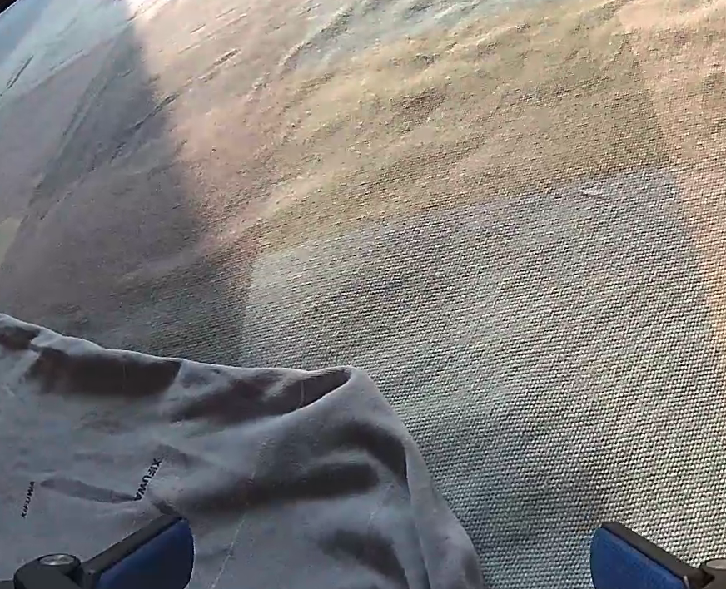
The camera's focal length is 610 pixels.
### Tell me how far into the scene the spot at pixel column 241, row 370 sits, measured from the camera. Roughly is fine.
approx. 23 centimetres

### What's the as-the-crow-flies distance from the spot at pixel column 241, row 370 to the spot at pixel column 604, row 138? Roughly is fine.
approx. 17 centimetres

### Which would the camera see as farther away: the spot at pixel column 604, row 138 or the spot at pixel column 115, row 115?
the spot at pixel column 115, row 115

